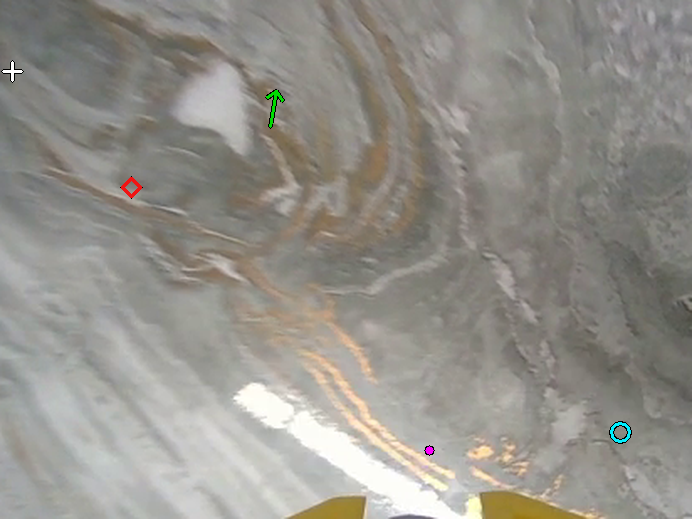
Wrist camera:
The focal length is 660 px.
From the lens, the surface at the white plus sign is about 18.1 cm away.
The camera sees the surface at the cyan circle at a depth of 12.2 cm.
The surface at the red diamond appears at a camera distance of 16.8 cm.
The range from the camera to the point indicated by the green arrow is 14.9 cm.
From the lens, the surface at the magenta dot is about 14.0 cm away.
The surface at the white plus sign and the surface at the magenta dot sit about 14.4 cm from each other.
